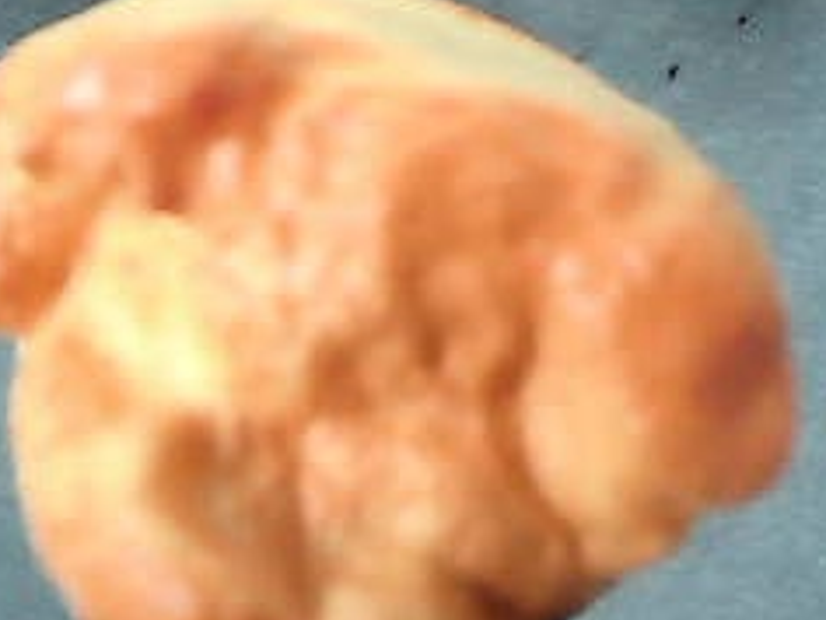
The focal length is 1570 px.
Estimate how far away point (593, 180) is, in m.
0.084
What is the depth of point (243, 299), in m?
0.081
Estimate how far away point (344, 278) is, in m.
0.080
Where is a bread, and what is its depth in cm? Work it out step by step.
Position in the image: (355, 345)
Edge pixels: (25, 39), (587, 601)
Span in pixels = √((587 - 25)² + (601 - 39)²) = 795 px
Physical span ≈ 4.4 cm
Depth = focal length × physical span / span in pixels = 1570 × 4.4 / 795 = 8.7 cm
